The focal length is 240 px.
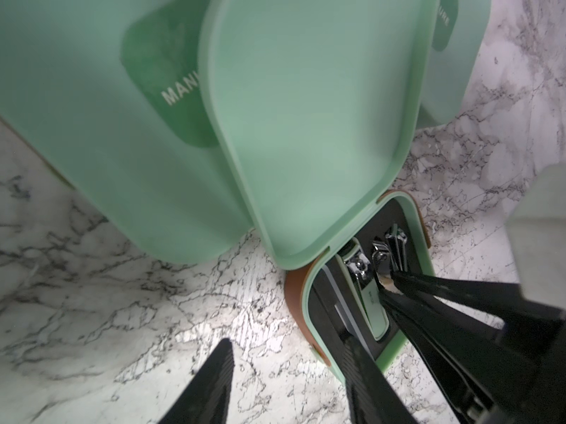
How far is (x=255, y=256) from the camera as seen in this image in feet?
0.42

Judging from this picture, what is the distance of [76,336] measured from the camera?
0.09 metres

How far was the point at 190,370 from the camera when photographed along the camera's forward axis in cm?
11.7

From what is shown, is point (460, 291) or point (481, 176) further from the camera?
point (481, 176)

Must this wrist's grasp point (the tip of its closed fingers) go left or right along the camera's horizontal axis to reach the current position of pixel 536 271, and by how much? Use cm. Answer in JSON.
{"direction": "right", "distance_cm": 6.7}

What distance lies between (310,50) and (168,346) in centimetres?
12.8

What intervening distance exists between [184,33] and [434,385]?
13.23 inches

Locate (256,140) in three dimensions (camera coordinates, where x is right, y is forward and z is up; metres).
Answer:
(-0.008, 0.074, 0.021)

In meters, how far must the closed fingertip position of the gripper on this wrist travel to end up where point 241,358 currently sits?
0.05

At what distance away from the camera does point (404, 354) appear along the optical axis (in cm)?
20.9

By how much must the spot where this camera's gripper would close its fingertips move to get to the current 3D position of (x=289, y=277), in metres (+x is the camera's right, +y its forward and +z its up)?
(0.004, 0.039, 0.017)

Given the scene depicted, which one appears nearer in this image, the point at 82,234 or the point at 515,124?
the point at 82,234

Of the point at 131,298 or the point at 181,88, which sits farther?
the point at 131,298

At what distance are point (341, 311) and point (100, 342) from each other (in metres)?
0.12

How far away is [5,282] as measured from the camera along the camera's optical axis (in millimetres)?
82

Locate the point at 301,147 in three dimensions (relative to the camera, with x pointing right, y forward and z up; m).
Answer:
(0.007, 0.088, 0.022)

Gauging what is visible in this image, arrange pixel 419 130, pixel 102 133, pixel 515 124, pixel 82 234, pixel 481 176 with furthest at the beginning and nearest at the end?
pixel 515 124, pixel 481 176, pixel 419 130, pixel 82 234, pixel 102 133

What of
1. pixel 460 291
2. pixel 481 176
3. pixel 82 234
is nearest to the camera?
pixel 82 234

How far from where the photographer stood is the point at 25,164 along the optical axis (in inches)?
3.22

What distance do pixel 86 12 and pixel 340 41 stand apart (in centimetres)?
7.3

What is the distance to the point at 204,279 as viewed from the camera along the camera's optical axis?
116mm

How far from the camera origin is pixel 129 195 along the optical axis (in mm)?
75

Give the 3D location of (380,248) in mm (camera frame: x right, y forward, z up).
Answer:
(64, 157, -23)

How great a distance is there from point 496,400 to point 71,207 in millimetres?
180

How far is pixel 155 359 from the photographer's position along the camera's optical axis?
109 mm

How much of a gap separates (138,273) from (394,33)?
139 mm

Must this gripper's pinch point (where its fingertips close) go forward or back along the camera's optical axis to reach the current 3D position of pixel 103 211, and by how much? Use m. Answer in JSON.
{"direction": "back", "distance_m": 0.022}
